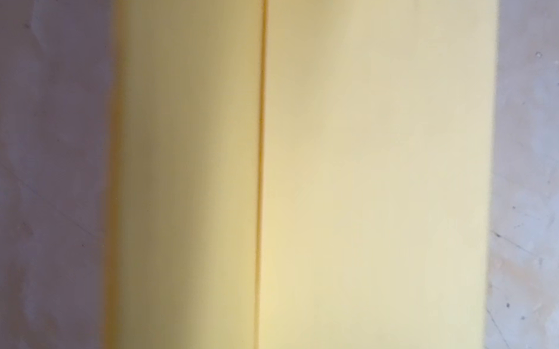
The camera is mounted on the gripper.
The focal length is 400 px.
Does the surface at (79, 137) or the box at (368, 257) sit farther from the camera?

The surface at (79, 137).

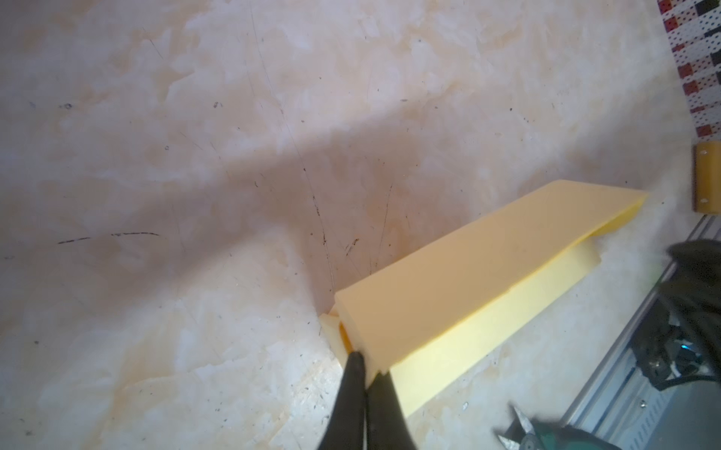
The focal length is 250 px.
Does the surface at (651, 48) or the surface at (259, 79) sit farther from the camera?

The surface at (651, 48).

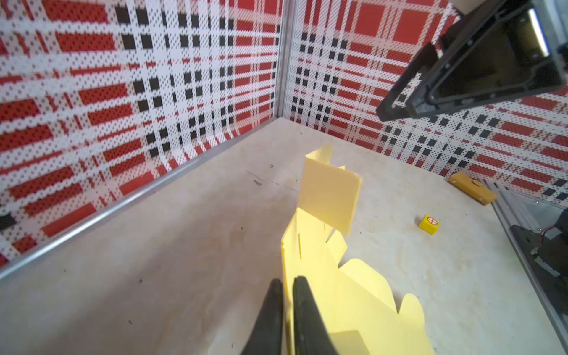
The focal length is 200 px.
Does the surface at (417, 160) or the surface at (80, 317) sit farther from the camera?

The surface at (417, 160).

